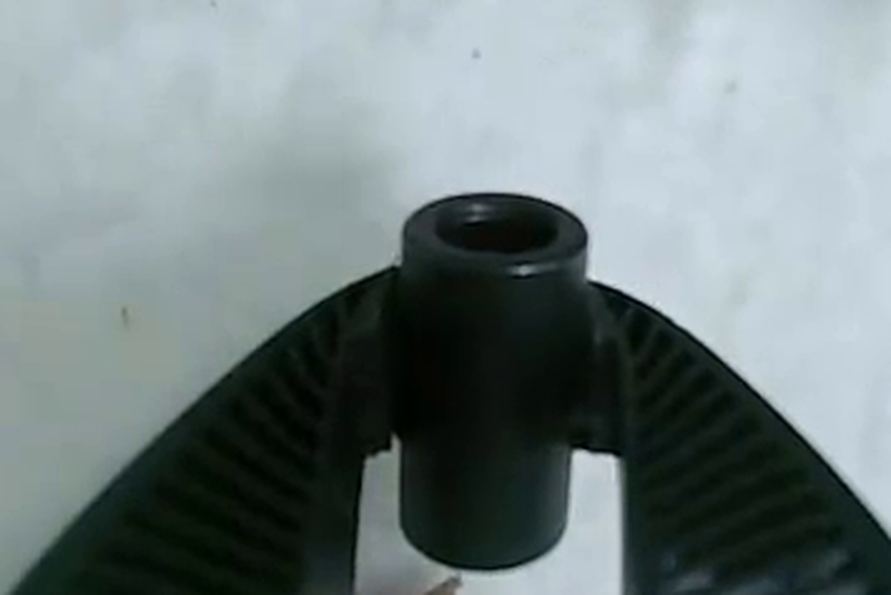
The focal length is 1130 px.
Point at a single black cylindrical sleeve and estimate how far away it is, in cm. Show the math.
Position in the image: (490, 405)
Opposite edges: (494, 569), (500, 195)
Span in pixels = √((500 - 494)² + (569 - 195)²) = 374 px
Physical span ≈ 4.0 cm
Depth = focal length · physical span / span in pixels = 1130 · 4.0 / 374 = 12.1 cm
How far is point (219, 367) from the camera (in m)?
0.135
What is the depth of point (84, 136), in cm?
13.7
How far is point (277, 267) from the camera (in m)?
0.138
